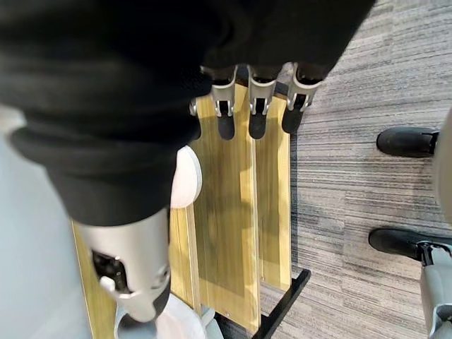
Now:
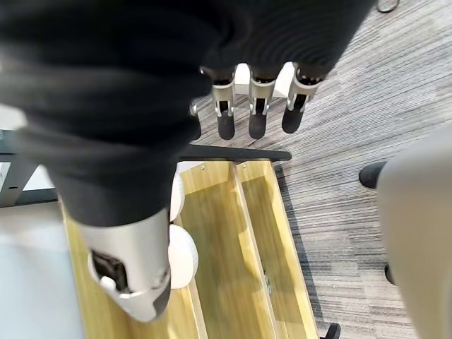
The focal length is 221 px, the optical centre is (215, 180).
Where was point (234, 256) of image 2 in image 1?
[230, 193]
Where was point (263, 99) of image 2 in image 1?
on the gripper
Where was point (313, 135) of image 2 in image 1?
[343, 82]
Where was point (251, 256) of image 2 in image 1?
[248, 195]
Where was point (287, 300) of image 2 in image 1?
[270, 242]
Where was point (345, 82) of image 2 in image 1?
[398, 23]
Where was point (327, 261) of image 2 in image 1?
[316, 216]
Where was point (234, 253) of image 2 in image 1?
[232, 190]
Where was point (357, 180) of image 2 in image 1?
[373, 142]
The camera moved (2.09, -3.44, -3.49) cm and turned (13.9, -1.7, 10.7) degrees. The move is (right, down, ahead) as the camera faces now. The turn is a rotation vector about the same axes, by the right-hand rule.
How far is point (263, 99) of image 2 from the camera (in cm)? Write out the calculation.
In image 1: it moves with the camera, so can't triangulate
Depth by eye ≈ 14.5 cm
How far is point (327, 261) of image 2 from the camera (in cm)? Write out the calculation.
In image 1: (316, 216)
Lens distortion: small
Corrected for the turn = (316, 216) rotated by (-13.9, 1.7, -10.7) degrees = (341, 253)
Disparity in x = 341 − 327 = 14 px
Pixels from centre = 341 − 215 = 126 px
Depth = (focal length × move right − pixels from centre × move ahead) / disparity = (221 × 2.09 − 126 × (-3.49)) / 14 = (461.89 − (-439.74)) / 14 = 901.63 / 14 = 64.4 cm
